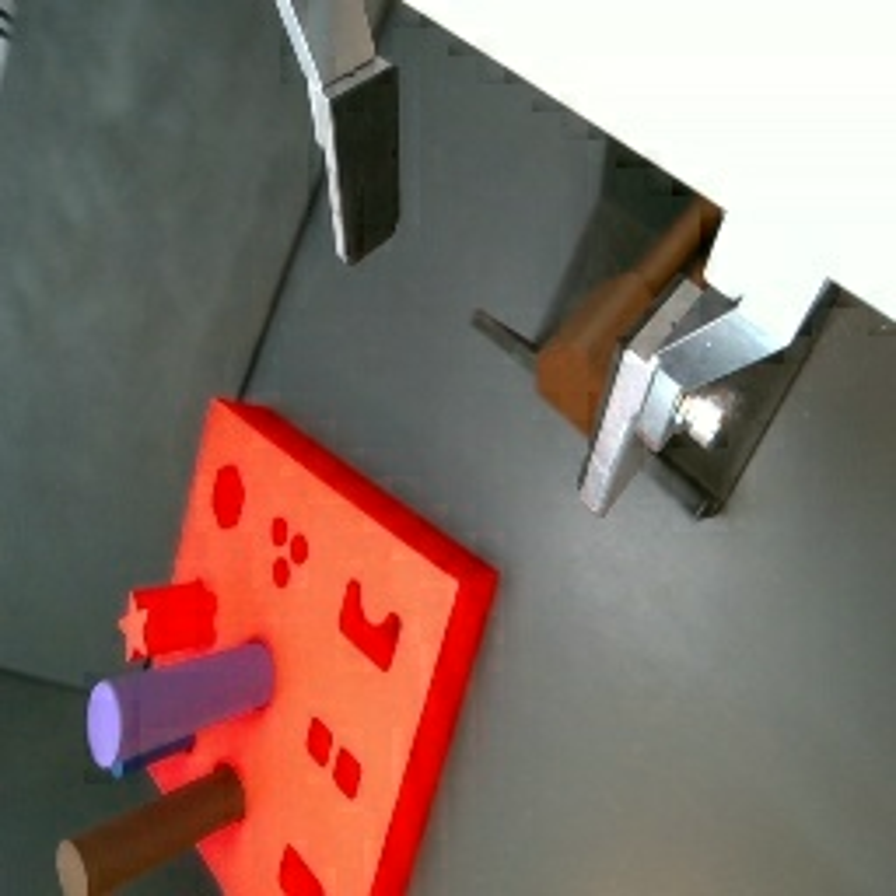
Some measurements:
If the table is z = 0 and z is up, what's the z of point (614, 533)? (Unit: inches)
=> 0.0
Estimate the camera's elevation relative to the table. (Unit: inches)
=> 11.9
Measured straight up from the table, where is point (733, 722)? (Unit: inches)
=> 0.0
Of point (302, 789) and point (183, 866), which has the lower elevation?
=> point (183, 866)
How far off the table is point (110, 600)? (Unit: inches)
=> 1.5
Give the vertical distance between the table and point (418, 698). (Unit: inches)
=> 2.0
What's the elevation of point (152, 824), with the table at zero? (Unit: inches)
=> 4.4
